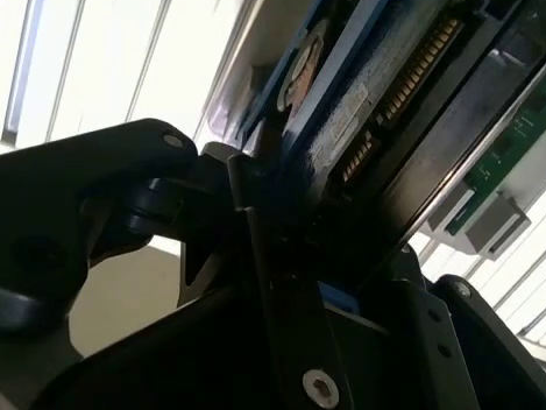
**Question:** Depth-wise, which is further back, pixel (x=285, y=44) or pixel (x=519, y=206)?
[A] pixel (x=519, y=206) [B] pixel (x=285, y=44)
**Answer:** [A]

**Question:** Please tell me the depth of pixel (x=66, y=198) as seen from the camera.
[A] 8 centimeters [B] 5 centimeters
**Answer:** [A]

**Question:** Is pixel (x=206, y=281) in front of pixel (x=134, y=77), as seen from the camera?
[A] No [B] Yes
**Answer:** [B]

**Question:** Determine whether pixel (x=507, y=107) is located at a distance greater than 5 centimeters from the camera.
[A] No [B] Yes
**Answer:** [B]

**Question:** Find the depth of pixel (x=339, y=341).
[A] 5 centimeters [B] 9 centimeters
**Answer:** [B]

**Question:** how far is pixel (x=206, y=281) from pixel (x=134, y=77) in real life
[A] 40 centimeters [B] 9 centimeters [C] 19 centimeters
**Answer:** [C]

